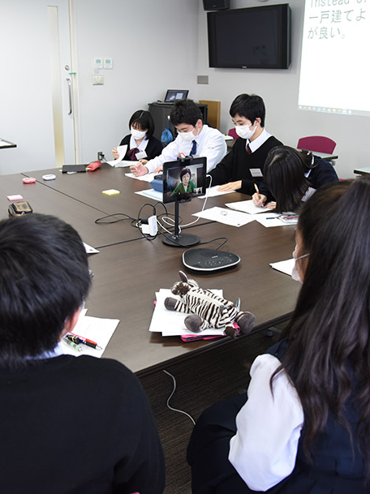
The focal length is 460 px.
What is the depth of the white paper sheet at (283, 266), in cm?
185.8
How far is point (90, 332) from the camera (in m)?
1.393
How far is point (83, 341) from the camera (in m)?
1.320
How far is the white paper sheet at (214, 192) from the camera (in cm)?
302.4
